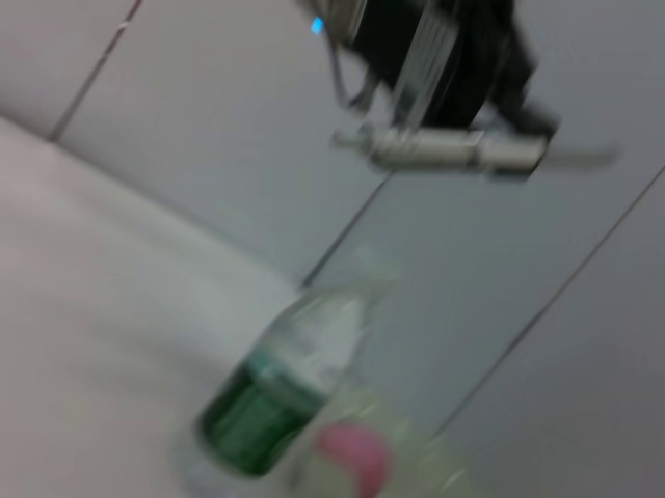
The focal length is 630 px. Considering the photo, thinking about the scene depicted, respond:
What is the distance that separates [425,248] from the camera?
0.778 metres

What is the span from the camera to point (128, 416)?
407mm

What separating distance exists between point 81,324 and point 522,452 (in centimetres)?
37.2

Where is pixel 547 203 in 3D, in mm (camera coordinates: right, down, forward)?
(214, -48, 654)

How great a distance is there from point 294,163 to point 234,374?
0.517 meters

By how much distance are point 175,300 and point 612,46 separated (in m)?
0.526

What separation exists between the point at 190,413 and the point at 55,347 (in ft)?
0.341

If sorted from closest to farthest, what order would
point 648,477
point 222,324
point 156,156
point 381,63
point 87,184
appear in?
point 381,63
point 648,477
point 222,324
point 87,184
point 156,156

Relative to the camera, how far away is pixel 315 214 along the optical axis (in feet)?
3.008

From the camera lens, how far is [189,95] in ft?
2.600

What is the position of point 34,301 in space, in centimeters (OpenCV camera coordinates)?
(-21.4, 3.6, 44.7)

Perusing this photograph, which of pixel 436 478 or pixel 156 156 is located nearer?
pixel 436 478

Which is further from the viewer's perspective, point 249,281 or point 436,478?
point 249,281

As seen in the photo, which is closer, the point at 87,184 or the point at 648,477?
the point at 648,477

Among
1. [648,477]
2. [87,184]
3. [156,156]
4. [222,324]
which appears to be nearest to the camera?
[648,477]

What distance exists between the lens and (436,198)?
806 mm

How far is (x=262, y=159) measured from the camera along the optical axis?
33.71 inches

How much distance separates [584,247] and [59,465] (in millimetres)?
471

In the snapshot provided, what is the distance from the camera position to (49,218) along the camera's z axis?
22.69 inches

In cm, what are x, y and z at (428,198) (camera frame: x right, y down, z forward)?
(11.6, -6.8, 82.0)

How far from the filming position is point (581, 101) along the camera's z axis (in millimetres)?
680

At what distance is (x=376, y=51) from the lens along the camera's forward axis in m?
0.363

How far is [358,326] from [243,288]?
0.399m
